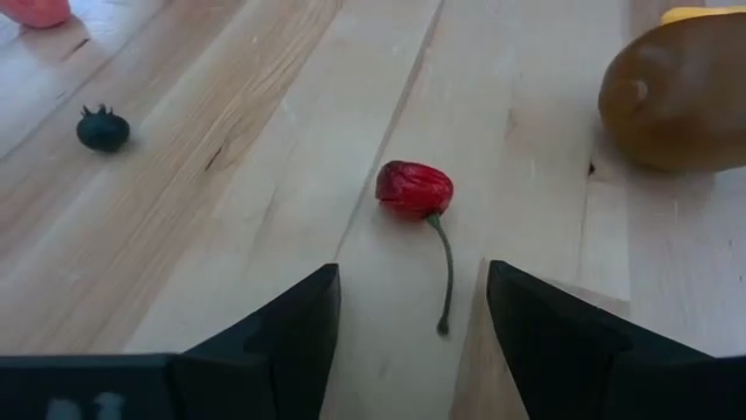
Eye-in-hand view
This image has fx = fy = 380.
To switch this shot from landscape to portrait, suppose you rotate it a quarter turn to the left, counterclockwise. Would the little red berry at (x=415, y=188) then sit below or above the dark berry at (x=104, y=128)?
Above.
If an outpainting tool extended the scene outward past the dark berry at (x=104, y=128), away from the little red berry at (x=415, y=188), which border would grow, right or left?
Left.
